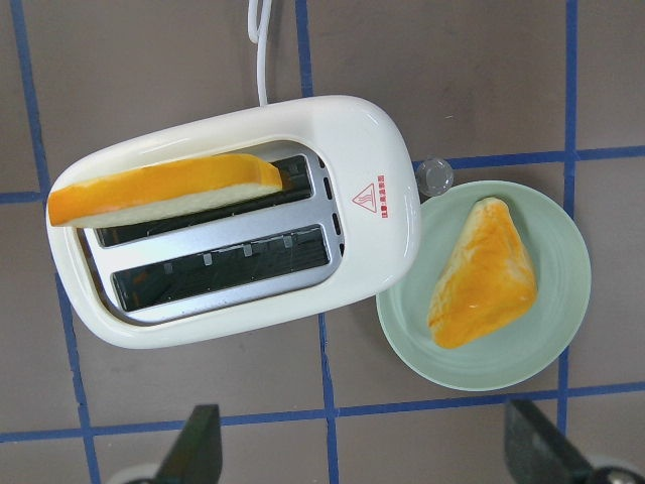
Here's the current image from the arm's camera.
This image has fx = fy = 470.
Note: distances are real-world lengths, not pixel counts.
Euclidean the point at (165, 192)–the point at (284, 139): 0.09 m.
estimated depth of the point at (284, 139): 0.27 m.
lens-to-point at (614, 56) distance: 0.42 m.
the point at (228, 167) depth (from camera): 0.20 m.
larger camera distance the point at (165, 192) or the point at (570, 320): The point at (570, 320).
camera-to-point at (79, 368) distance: 0.46 m.
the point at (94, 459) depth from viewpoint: 0.48 m.
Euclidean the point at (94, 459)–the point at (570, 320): 0.49 m.
